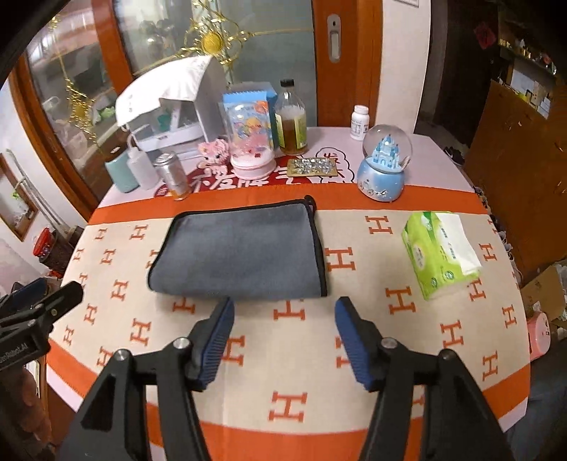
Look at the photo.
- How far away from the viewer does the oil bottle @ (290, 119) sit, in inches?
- 17.3 in, roughly.
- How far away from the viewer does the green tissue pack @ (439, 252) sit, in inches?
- 10.4 in, roughly.
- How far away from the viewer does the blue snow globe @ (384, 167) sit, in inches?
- 14.2 in, roughly.
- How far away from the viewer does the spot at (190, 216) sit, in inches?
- 16.5 in, roughly.
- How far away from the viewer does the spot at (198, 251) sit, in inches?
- 14.3 in, roughly.
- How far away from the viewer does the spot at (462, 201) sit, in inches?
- 15.6 in, roughly.
